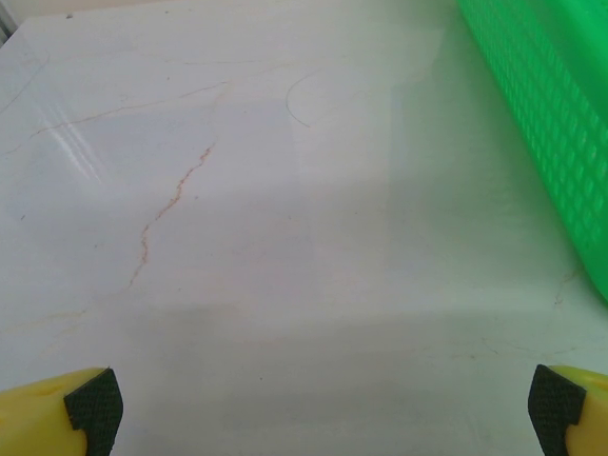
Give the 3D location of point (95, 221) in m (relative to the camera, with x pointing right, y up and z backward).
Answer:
(-0.108, 0.003, -0.216)

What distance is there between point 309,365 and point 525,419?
0.075 m

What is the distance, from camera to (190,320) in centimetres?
17.3

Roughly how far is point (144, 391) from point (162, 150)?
142mm

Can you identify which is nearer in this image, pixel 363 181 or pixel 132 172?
pixel 363 181

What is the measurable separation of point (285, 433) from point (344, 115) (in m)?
0.176

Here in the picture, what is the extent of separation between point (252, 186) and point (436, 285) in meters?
0.105

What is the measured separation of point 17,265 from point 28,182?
0.205ft

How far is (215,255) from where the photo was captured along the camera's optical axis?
0.193 metres

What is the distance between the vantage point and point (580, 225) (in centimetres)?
15.1

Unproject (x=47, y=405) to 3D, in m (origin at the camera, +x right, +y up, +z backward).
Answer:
(-0.046, -0.032, -0.075)

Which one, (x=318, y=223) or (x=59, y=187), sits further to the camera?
(x=59, y=187)

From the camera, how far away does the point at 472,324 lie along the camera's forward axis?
0.156 m

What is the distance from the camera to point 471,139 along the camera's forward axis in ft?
0.720

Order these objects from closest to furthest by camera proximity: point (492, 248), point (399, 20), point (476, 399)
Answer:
point (476, 399), point (492, 248), point (399, 20)

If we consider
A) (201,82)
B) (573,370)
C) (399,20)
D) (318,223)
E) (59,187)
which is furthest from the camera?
(399,20)

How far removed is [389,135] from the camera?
23.0 centimetres

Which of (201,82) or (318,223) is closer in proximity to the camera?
(318,223)

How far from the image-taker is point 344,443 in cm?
13.6

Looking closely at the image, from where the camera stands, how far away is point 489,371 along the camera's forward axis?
144 millimetres

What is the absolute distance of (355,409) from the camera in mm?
143

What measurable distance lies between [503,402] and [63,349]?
0.171 meters

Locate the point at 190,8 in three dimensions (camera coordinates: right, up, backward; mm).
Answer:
(-100, 192, -367)
